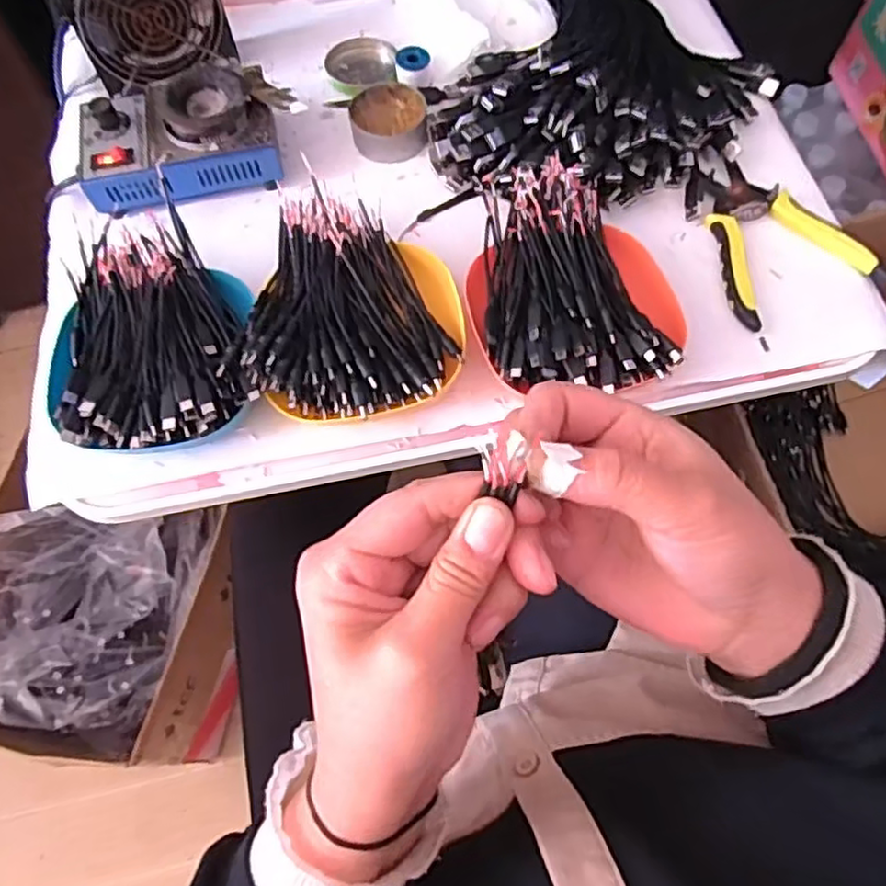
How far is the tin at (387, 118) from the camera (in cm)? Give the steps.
Edge pixels: (387, 83), (387, 163)
Actual size ≈ 6.7 cm
Size in the image = 163 − 83 = 80 px
Focal length ≈ 680 px
Distance = focal length × actual size / size in the image = 680 × 6.7 / 80 = 57.0 cm
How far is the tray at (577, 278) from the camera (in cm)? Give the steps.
Edge pixels: (554, 156), (554, 380)
Actual size ≈ 15.6 cm
Size in the image = 380 − 156 = 224 px
Distance = focal length × actual size / size in the image = 680 × 15.6 / 224 = 47.4 cm
